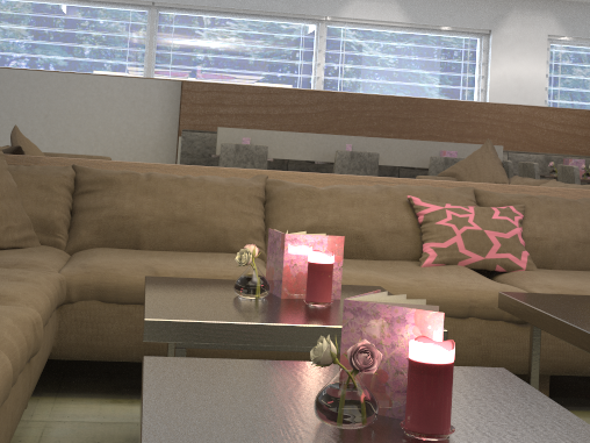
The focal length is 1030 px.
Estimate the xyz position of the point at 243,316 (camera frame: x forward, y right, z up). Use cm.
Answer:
(230, -11, -20)

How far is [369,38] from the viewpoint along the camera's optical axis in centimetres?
1067

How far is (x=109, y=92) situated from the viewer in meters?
3.86

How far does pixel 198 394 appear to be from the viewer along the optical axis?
5.25 ft

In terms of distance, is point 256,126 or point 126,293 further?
point 256,126

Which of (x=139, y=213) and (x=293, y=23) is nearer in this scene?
(x=139, y=213)

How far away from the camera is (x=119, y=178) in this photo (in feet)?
11.9

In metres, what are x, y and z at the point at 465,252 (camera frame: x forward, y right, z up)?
(3.62, 0.59, -0.11)

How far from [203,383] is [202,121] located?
2337 mm

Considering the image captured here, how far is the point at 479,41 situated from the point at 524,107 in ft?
22.8

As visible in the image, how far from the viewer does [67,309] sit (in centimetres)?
306

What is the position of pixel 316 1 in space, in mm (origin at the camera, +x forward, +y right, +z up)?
(10390, 220, 2249)

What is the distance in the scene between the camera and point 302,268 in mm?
2608

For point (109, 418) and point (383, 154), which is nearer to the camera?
point (109, 418)

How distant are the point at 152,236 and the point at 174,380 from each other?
1913 millimetres

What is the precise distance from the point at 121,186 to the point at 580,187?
1837 millimetres

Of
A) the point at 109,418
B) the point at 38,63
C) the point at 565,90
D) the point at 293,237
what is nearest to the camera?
the point at 293,237

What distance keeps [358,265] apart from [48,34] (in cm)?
745

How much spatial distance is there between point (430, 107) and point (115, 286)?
157 cm

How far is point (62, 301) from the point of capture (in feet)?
9.93

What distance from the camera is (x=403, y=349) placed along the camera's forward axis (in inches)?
60.2

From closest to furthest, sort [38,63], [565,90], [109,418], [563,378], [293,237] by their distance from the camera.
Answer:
[293,237]
[109,418]
[563,378]
[38,63]
[565,90]

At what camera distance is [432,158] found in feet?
13.3
